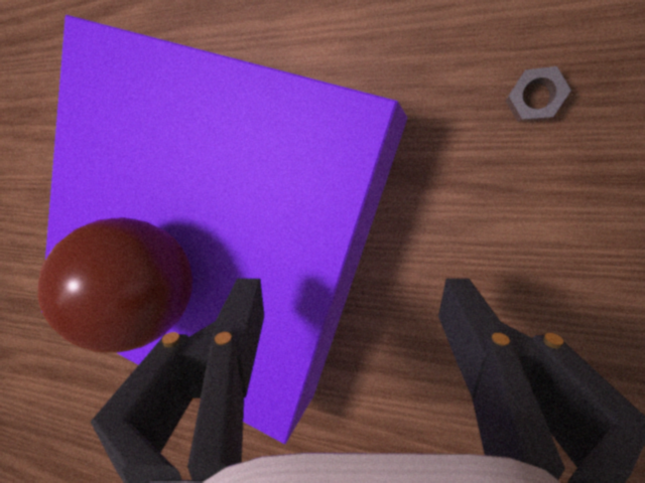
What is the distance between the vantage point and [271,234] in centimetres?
15.9

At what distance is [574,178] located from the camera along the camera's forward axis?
156 mm

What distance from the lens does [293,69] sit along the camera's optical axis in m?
0.19

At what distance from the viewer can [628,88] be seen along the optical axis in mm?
145

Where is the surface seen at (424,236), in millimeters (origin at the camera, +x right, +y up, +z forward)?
(51, 2, 180)

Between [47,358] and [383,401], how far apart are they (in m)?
0.27

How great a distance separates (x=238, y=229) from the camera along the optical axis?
164 mm

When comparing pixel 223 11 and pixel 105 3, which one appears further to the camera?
pixel 105 3

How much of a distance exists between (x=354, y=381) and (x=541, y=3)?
0.20m

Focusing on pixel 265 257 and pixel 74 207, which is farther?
pixel 74 207

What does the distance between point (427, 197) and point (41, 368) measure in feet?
1.09

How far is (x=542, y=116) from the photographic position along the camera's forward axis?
0.15 metres

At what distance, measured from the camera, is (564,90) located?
0.470ft

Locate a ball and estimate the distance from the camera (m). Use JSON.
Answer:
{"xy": [115, 285], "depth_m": 0.128}

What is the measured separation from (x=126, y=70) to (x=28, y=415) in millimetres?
317

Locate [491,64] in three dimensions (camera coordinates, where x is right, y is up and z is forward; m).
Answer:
(0.075, 0.078, 0.158)

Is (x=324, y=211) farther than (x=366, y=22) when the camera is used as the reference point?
No

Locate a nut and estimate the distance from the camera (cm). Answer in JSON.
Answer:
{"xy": [552, 87], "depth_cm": 14.7}

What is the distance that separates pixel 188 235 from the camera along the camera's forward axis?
173 millimetres

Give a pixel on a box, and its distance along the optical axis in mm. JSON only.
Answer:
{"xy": [228, 186], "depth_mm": 162}
